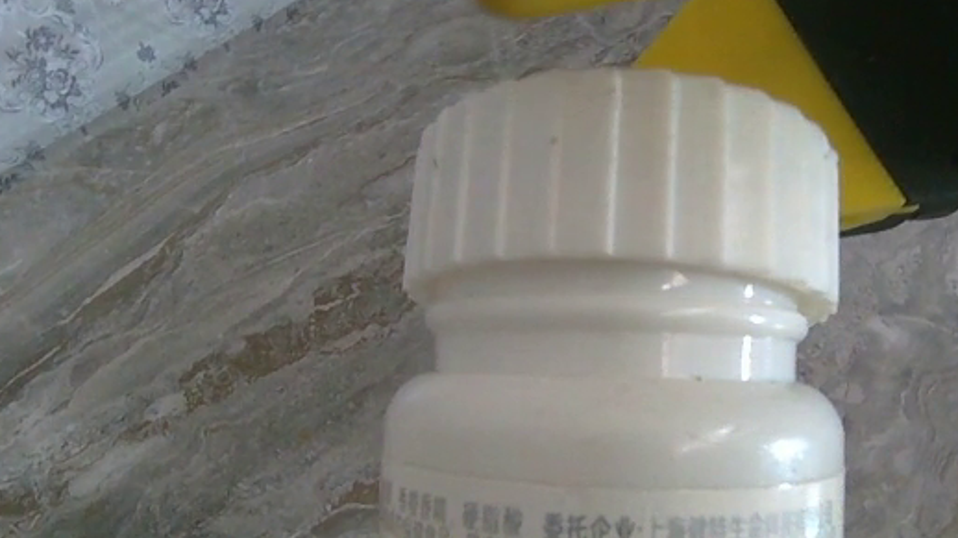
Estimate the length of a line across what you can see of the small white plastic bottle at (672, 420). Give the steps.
True size ≈ 4.1 cm
Opposite edges: (387, 420), (838, 420)
Apparent size = 838 - 387 = 451 px
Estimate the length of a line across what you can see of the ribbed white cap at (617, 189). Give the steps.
True size ≈ 4.0 cm
Opposite edges: (415, 180), (836, 199)
Apparent size = √((836 - 415)² + (199 - 180)²) = 421 px
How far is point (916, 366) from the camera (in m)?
0.342
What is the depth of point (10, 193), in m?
0.402
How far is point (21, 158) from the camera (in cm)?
42.1
